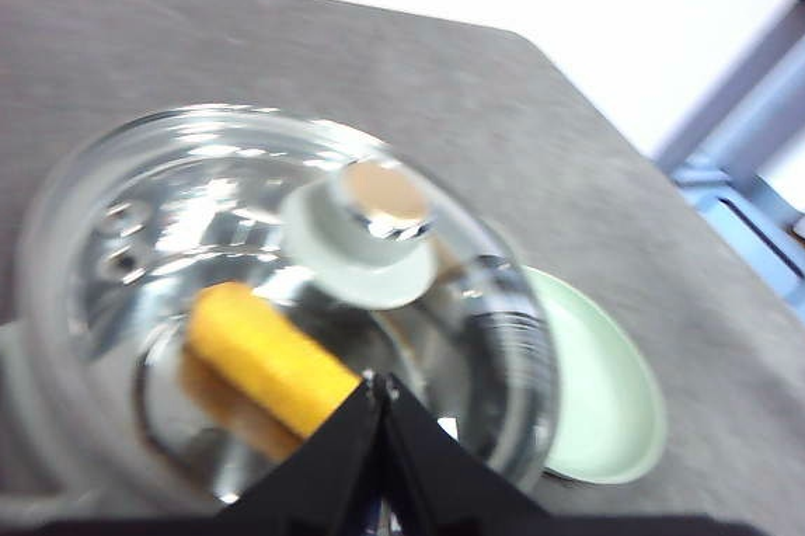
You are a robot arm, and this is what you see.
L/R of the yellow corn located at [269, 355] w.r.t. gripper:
Left.
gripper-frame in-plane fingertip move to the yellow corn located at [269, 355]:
Left: 50 millimeters / down: 63 millimeters.
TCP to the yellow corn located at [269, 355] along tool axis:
142 millimeters.
